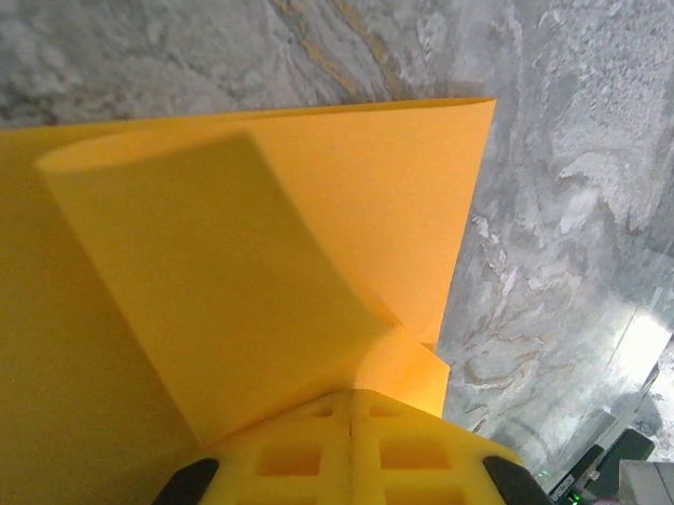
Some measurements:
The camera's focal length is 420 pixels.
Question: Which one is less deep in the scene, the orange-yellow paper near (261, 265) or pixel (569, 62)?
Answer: orange-yellow paper near (261, 265)

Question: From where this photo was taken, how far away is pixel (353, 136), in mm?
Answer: 61

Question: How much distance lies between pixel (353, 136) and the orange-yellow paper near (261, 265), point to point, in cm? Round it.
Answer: 2

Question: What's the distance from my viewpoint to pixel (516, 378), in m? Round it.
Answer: 0.17

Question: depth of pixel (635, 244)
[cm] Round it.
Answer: 20

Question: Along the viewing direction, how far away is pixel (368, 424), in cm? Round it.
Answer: 7

